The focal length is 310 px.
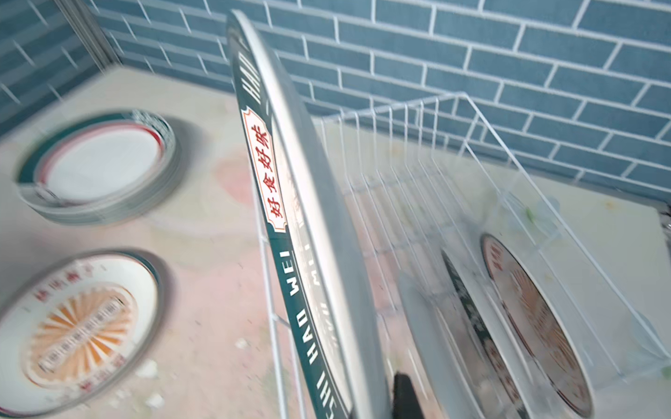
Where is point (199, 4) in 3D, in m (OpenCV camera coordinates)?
(-0.236, -0.344, 0.611)

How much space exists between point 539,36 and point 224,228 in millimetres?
524

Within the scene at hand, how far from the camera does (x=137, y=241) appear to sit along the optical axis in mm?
500

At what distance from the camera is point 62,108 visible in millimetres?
702

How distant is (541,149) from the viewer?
0.517m

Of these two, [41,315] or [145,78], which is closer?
[41,315]

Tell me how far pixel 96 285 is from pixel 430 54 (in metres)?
0.568

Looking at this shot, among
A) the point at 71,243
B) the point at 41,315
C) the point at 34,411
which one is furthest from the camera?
the point at 71,243

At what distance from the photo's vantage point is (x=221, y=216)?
515 millimetres

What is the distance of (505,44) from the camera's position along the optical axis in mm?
430

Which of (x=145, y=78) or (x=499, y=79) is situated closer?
(x=499, y=79)

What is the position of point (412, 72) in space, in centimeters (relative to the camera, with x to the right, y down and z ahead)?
(13.6, -21.8, 52.3)

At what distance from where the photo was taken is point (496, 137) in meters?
0.540

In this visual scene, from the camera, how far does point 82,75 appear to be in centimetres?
78.8

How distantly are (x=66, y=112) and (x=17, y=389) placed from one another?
0.497 m

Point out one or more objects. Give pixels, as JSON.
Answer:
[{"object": "orange sunburst plate", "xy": [535, 321]}, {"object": "dark-rimmed plate", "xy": [483, 335]}]

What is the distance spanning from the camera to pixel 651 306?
0.369 metres

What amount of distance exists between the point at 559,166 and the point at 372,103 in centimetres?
36.6
